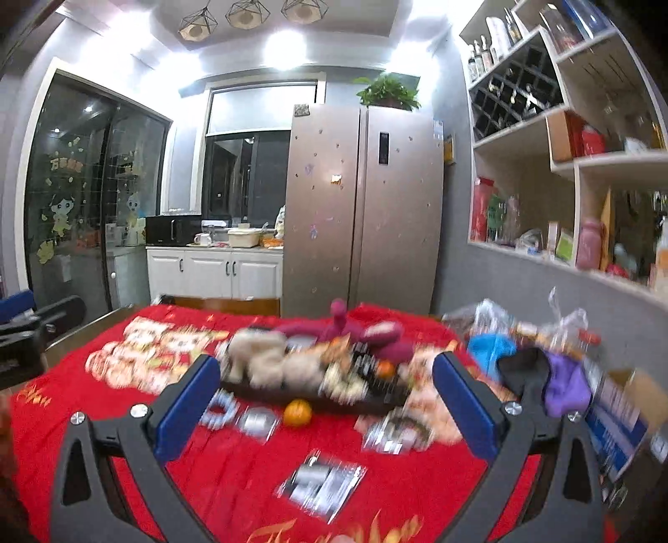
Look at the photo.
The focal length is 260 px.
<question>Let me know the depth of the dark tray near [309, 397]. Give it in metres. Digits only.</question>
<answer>0.344</answer>
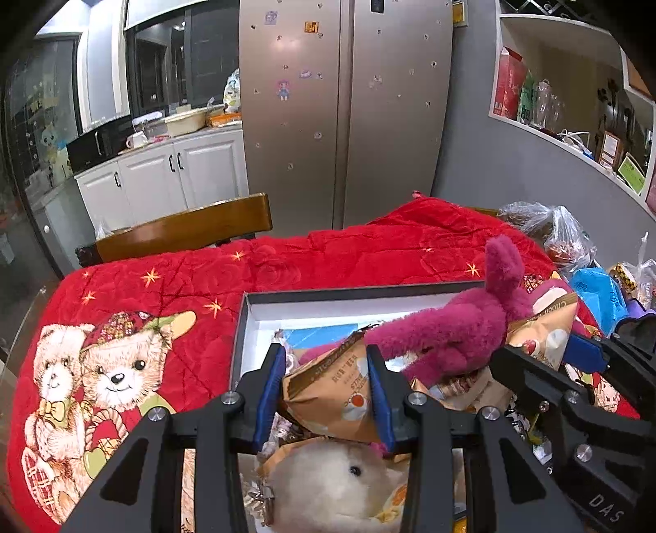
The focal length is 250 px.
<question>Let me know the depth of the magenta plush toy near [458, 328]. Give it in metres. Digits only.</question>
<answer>0.149</answer>
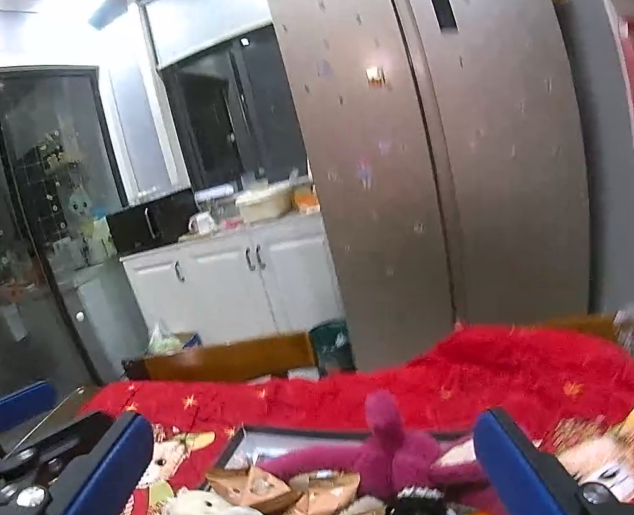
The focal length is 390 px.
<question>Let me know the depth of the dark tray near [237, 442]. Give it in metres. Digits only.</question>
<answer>0.423</answer>
